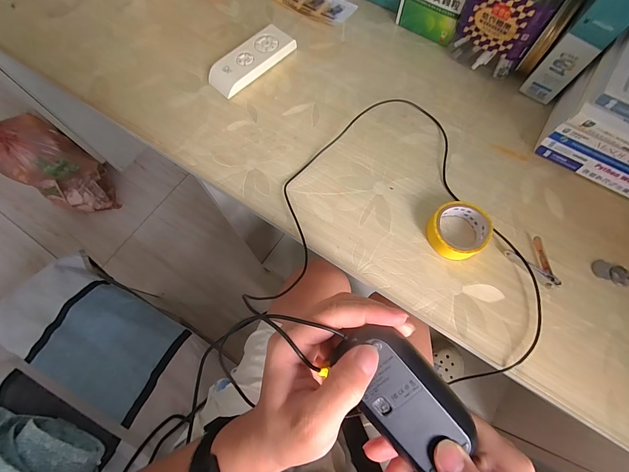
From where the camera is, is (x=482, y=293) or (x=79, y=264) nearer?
(x=482, y=293)

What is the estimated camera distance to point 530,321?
1.009 ft

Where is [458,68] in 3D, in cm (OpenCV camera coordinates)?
(20.2, -23.5, 42.2)

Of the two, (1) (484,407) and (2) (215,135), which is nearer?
(2) (215,135)

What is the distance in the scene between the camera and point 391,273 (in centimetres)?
32.6

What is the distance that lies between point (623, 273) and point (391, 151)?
0.279 m

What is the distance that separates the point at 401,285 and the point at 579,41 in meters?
0.329

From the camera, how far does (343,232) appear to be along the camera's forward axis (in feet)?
1.127

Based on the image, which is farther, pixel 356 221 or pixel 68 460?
pixel 68 460

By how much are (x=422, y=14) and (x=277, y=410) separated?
19.97 inches

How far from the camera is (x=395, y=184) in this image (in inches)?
14.33

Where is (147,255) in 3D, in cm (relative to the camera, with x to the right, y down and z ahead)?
(-58.1, 6.9, 104.8)

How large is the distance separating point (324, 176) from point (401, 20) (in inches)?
11.03

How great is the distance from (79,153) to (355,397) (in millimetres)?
1205

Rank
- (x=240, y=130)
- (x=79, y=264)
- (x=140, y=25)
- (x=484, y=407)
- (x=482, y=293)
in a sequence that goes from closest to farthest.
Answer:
(x=482, y=293) < (x=240, y=130) < (x=140, y=25) < (x=79, y=264) < (x=484, y=407)

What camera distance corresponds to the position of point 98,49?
0.428 m

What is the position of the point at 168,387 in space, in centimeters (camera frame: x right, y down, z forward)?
(-23.9, 24.9, 49.4)

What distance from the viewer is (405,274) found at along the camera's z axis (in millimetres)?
326

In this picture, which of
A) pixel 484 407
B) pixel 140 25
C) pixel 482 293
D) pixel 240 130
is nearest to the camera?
pixel 482 293

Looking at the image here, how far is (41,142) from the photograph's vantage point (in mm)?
906

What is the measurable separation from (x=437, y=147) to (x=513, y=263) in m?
0.162

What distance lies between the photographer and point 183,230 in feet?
3.587

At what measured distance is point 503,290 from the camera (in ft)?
1.052
